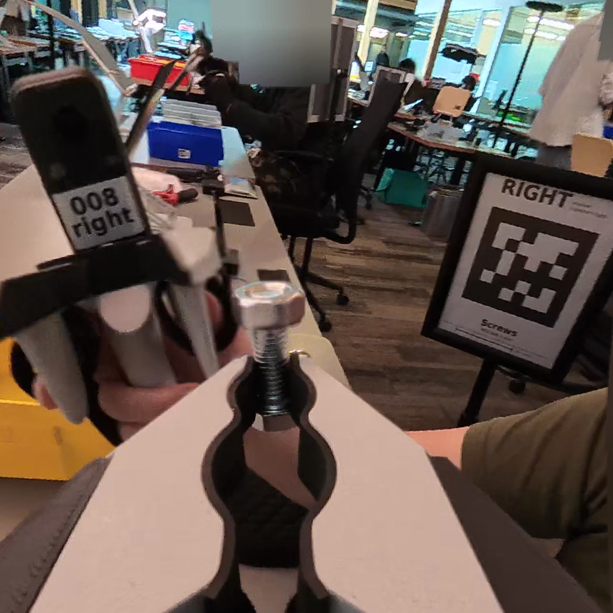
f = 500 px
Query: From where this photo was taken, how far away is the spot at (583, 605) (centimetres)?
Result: approximately 6.4 centimetres
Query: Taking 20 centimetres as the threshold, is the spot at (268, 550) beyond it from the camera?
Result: yes
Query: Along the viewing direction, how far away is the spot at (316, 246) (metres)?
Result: approximately 3.748 metres
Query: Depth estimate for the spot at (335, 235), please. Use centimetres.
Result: approximately 243.2 centimetres
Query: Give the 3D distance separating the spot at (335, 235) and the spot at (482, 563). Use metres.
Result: approximately 2.387 metres
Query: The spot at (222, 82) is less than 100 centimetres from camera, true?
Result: no
